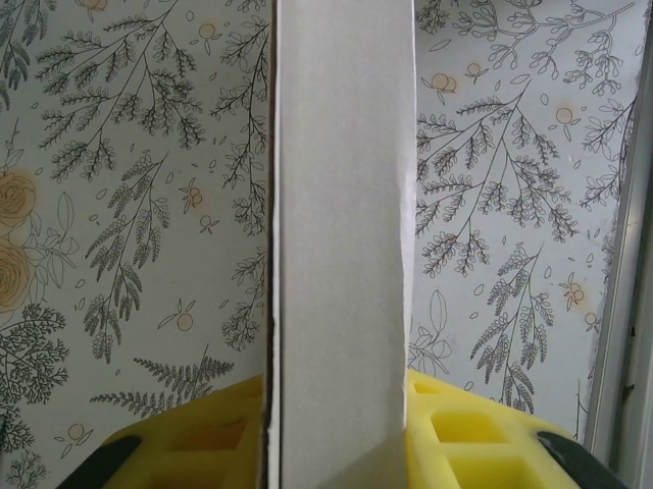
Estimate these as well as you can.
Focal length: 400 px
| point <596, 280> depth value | 20.2 centimetres |
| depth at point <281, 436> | 6.3 centimetres |
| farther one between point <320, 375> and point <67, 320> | Point <67, 320> |
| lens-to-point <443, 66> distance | 21.8 centimetres |
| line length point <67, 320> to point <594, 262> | 27.1 centimetres |
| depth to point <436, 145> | 21.2 centimetres |
